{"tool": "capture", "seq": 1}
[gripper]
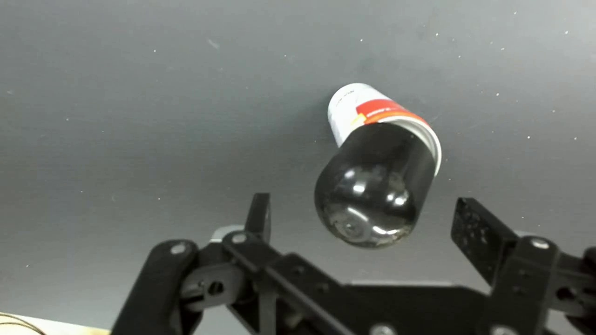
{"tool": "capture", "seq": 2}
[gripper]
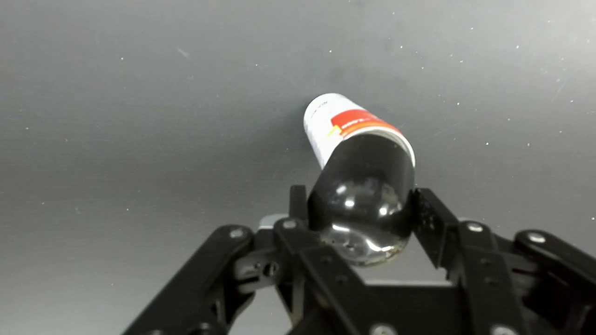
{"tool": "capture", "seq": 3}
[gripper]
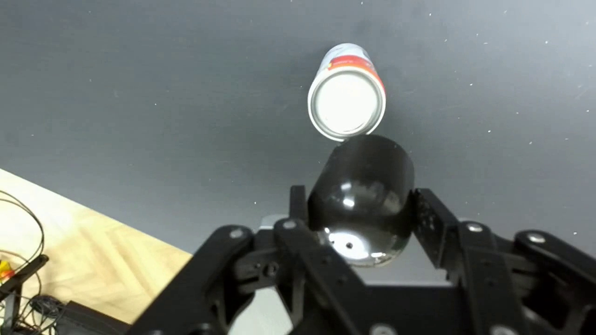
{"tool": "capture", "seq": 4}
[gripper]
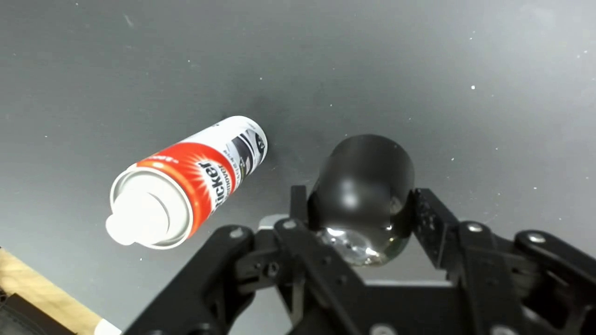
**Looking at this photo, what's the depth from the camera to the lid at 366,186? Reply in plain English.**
The depth is 15.1 centimetres.

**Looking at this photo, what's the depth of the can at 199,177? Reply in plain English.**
20.3 centimetres from the camera.

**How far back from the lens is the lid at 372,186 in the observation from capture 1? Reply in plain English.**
15.6 centimetres.

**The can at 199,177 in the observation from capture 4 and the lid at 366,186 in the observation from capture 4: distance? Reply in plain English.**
Straight line: 10.3 centimetres.

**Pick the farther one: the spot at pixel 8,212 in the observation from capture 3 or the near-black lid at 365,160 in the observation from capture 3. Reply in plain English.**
The spot at pixel 8,212 in the observation from capture 3 is deeper.

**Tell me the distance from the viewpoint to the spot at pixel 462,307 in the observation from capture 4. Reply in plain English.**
The depth is 8.7 centimetres.

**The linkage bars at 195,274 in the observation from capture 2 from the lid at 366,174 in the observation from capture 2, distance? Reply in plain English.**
Best guess: 8.8 centimetres.

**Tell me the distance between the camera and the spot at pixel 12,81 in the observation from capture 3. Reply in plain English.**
Looks like 41.2 centimetres.

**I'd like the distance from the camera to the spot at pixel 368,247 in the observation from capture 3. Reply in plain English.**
It's 15.1 centimetres away.

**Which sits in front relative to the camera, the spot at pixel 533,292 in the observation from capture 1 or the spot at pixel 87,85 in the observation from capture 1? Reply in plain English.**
Looks like the spot at pixel 533,292 in the observation from capture 1.

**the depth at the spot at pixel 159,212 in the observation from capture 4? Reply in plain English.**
Depth: 18.2 centimetres.

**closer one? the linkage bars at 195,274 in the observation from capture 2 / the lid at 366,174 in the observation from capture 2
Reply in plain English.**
The linkage bars are nearer the lens.

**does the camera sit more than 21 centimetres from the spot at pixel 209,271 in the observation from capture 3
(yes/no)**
No.

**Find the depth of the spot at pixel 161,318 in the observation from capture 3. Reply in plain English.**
About 8.0 centimetres from the camera.

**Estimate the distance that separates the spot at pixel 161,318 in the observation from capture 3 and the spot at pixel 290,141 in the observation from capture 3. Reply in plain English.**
They're about 33.1 centimetres apart.

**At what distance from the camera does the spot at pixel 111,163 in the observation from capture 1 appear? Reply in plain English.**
Looks like 34.3 centimetres.

